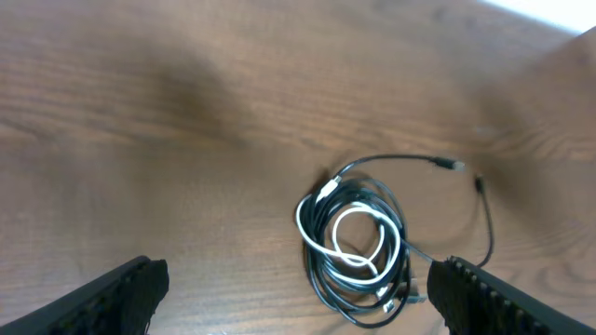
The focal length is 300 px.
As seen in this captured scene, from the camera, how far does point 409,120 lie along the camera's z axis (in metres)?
0.440

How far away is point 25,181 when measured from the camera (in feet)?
0.774

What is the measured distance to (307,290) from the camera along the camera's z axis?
30.5cm

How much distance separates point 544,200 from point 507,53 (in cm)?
31.3

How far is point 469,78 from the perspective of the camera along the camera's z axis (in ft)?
1.768

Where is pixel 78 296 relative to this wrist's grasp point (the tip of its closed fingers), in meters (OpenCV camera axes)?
(-0.048, -0.005, -0.029)

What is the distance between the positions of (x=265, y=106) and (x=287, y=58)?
3.09 inches

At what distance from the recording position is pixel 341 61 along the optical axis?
1.368 ft

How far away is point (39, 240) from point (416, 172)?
0.408 metres

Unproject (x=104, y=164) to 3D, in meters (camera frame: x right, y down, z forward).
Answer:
(-0.171, -0.003, 0.262)

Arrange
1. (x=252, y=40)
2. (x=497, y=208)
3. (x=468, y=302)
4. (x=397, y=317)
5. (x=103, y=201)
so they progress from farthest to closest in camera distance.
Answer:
(x=497, y=208), (x=252, y=40), (x=397, y=317), (x=103, y=201), (x=468, y=302)

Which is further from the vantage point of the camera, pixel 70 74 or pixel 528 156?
pixel 528 156

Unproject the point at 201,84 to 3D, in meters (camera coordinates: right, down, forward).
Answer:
(-0.105, -0.089, 0.322)

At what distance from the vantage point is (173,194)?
0.915 ft

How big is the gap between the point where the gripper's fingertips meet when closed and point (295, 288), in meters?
0.223

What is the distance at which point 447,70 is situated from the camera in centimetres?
51.8

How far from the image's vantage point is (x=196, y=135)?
0.304 metres

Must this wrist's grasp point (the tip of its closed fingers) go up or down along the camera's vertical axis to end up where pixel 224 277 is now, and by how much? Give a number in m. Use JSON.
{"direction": "down", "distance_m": 0.067}

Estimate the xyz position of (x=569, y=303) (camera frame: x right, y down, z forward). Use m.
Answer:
(0.423, 0.214, 0.472)

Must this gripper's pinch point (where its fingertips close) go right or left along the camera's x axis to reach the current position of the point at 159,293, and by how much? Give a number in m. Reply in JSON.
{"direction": "left", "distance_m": 0.042}

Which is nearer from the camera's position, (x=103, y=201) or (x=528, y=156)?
(x=103, y=201)

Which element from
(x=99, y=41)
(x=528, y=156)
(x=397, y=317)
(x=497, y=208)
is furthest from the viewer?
(x=528, y=156)

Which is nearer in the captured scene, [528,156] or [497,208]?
[497,208]

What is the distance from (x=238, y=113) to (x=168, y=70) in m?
0.084

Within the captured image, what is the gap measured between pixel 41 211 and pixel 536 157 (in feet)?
2.363

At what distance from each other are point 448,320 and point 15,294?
28.3cm

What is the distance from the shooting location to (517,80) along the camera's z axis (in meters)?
0.610
